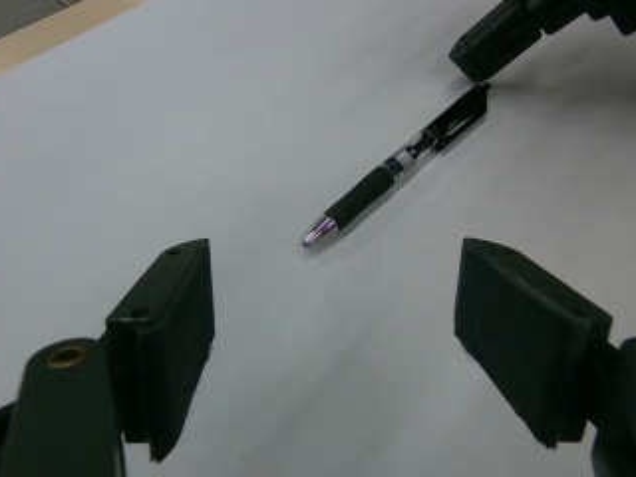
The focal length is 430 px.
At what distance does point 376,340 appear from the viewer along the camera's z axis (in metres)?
0.169

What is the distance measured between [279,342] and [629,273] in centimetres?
15.0

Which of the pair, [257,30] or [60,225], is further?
[257,30]

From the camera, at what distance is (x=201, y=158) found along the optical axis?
23.1cm

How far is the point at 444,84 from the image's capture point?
0.265m

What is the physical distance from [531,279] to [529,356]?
0.047 ft

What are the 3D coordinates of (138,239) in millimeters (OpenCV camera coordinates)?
(-85, 0, 200)

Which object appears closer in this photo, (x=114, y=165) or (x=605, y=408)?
(x=605, y=408)

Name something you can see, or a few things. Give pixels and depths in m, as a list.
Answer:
- pen (396, 163): 0.213 m

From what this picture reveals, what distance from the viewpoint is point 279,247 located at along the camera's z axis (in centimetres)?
19.6

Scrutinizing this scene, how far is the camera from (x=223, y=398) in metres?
0.157

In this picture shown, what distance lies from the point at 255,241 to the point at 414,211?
3.01 inches

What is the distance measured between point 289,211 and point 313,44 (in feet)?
0.483

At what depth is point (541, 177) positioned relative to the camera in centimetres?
21.9

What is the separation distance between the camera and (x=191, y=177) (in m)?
0.223

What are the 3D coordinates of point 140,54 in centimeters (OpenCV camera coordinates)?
(-12.3, -12.7, 29.2)

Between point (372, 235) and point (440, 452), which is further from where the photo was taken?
point (372, 235)

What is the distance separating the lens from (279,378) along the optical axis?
161 millimetres
